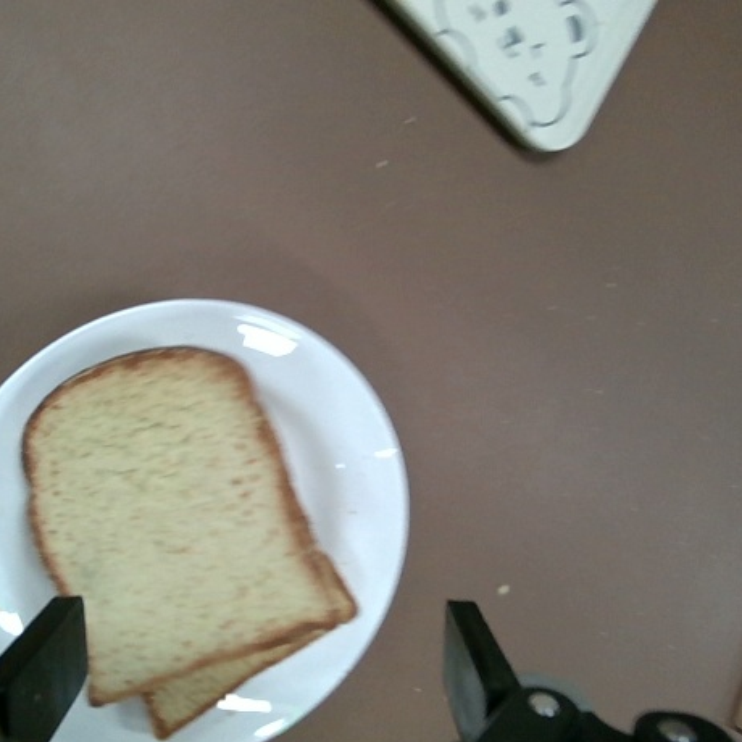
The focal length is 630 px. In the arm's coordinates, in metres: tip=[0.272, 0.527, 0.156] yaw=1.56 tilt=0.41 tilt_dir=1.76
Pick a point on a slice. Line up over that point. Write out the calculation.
Slice: at (166, 516)
Going straight down, the gripper lands at: (173, 514)
Error right in the picture ~ -0.003 m
Error up in the picture ~ -0.001 m
Picture right, in the arm's axes = (cos(yaw), sin(yaw)) = (cos(1.56), sin(1.56)) = (0.011, 1.000)
Picture up, in the arm's axes = (-sin(yaw), cos(yaw)) = (-1.000, 0.011)
Move = error right * picture right + error up * picture up = -0.003 * (0.011, 1.000) + (-0.001) * (-1.000, 0.011) = (0.001, -0.003) m
Goal = tip + move = (0.272, 0.527) + (0.001, -0.003) = (0.273, 0.524) m
Distance to move = sqrt(0.001**2 + (-0.003)**2) = 0.003 m
Already lined up (within 0.02 m)? 0.003 < 0.02, so yes
